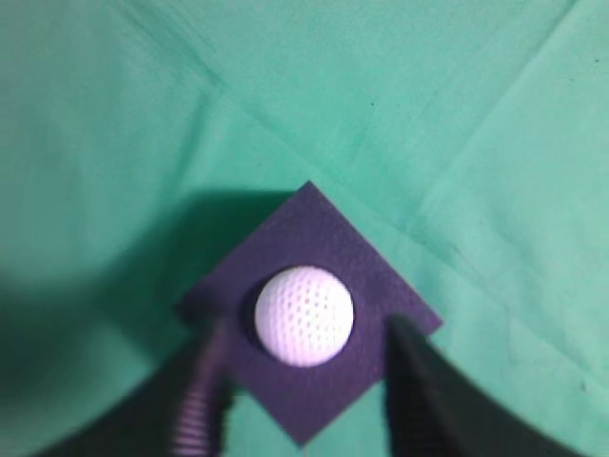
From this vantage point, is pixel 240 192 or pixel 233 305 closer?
pixel 233 305

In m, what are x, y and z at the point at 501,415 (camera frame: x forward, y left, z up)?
(0.074, -0.031, -0.032)

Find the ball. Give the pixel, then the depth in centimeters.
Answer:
(304, 315), 18.0 centimeters

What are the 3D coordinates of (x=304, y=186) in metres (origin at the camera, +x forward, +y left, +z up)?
(0.195, 0.001, 0.011)

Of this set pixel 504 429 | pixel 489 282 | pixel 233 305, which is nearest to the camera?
pixel 504 429

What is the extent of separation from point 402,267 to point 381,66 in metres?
0.119

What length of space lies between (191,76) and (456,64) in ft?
0.517

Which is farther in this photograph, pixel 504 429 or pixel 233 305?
pixel 233 305

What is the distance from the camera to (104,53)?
28.9 centimetres

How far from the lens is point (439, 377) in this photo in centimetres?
8.5

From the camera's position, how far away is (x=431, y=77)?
275mm

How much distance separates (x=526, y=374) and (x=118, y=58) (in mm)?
304

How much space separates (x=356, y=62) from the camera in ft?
0.911

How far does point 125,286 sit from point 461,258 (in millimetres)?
200

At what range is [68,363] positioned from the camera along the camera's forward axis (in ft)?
0.935

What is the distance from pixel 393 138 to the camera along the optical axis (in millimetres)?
274

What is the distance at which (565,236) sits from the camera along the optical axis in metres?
0.267

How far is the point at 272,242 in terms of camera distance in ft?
0.638
